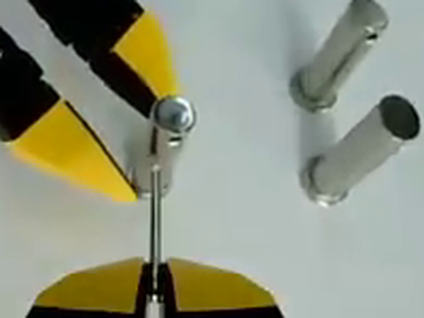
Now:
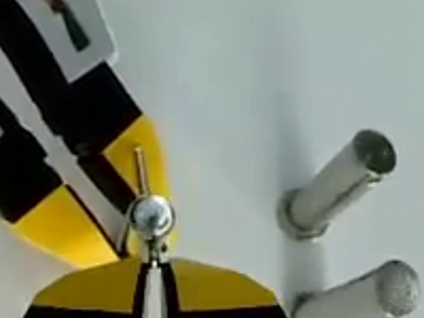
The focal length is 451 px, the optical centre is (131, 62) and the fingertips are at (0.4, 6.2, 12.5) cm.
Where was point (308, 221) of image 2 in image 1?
[317, 92]
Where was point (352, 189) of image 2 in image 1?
[352, 51]
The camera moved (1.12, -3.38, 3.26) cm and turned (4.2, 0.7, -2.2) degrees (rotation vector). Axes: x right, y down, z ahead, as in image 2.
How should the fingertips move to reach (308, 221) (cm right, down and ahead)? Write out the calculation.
Match in image 1: (317, 92)
Lens distortion: too large to triangulate
Estimated depth ≈ 17.3 cm
Right of the camera ≈ 7.5 cm
Down from the camera ≈ 6.8 cm
From the fingertips = (right, down, depth) − fingertips = (7.5, 6.8, 17.3) − (0.4, 6.2, 12.5) = (7.1, 0.6, 4.8) cm
Between the fingers? no
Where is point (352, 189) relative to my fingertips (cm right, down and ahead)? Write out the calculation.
Match in image 1: (352, 51)
Lens distortion: too large to triangulate
Estimated depth ≈ 14.7 cm
Right of the camera ≈ 8.1 cm
Down from the camera ≈ 4.7 cm
From the fingertips = (right, down, depth) − fingertips = (8.1, 4.7, 14.7) − (0.4, 6.2, 12.5) = (7.7, -1.5, 2.2) cm
Between the fingers? no
